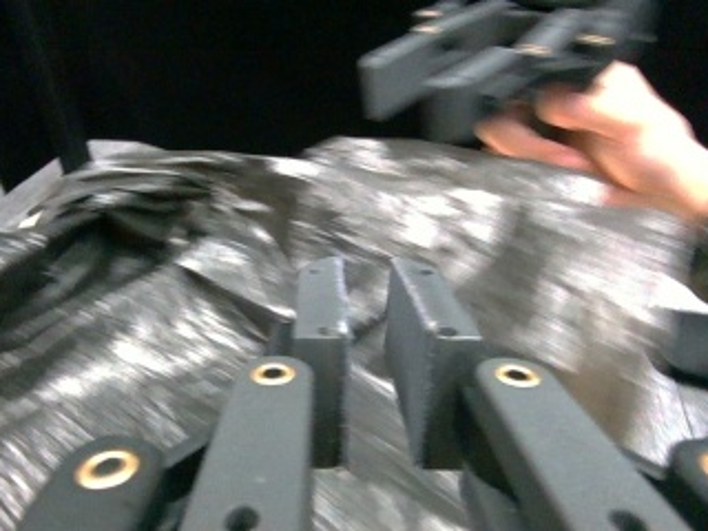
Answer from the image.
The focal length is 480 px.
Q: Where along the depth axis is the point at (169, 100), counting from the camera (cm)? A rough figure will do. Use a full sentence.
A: The range from the camera to the point at (169, 100) is 146 centimeters.
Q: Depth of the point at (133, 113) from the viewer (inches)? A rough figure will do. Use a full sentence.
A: The z-distance from the camera to the point at (133, 113) is 60 inches.
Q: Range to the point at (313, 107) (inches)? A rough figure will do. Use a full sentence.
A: The point at (313, 107) has a depth from the camera of 54 inches.
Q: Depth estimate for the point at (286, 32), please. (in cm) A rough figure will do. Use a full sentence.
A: The camera is separated from the point at (286, 32) by 125 centimeters.
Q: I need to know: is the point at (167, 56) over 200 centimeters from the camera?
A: No.
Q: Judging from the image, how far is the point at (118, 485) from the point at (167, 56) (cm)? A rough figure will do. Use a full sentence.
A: Measured point to point, the point at (118, 485) and the point at (167, 56) are 155 centimeters apart.
